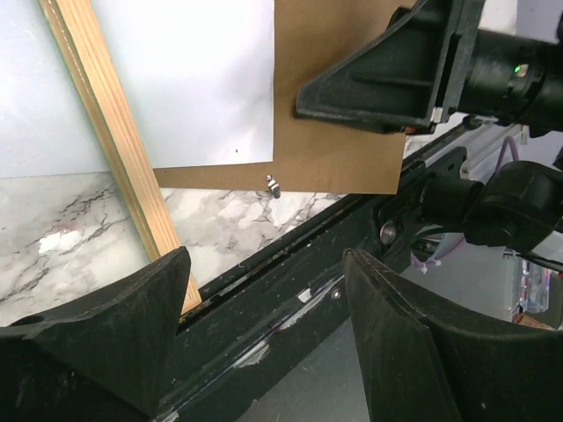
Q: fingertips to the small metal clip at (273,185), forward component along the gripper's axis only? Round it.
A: 13 cm
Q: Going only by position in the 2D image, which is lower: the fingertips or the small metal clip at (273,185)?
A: the fingertips
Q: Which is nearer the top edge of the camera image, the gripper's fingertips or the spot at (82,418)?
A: the gripper's fingertips
